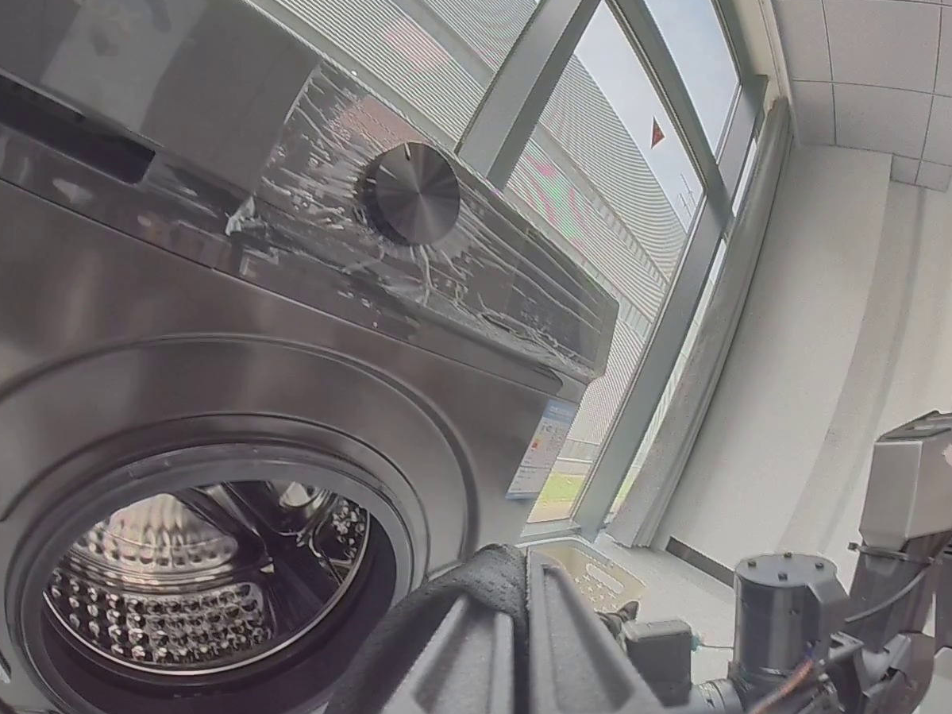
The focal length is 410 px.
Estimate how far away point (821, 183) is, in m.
2.173
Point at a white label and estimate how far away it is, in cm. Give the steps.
Position in the image: (556, 423)
Edges: (521, 497), (566, 402)
Span in pixels = √((566 - 521)² + (497 - 402)²) = 105 px
True span ≈ 11.4 cm
Distance from the camera = focal length · true span / span in pixels = 410 · 11.4 / 105 = 44.5 cm
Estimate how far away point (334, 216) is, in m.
0.201
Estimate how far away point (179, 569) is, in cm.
42.0
